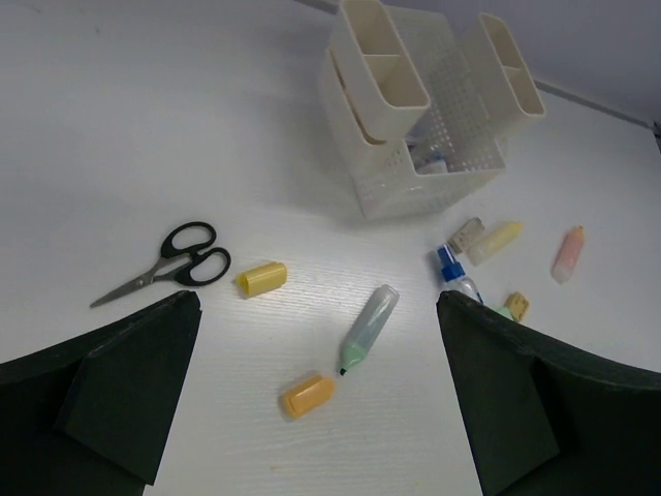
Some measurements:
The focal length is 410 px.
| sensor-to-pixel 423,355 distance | 41.6 cm |
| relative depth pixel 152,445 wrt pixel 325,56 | -26.6 cm |
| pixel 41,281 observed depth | 30.9 cm |
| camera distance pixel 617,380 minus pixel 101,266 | -26.4 cm |
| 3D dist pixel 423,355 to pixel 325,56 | 31.0 cm |
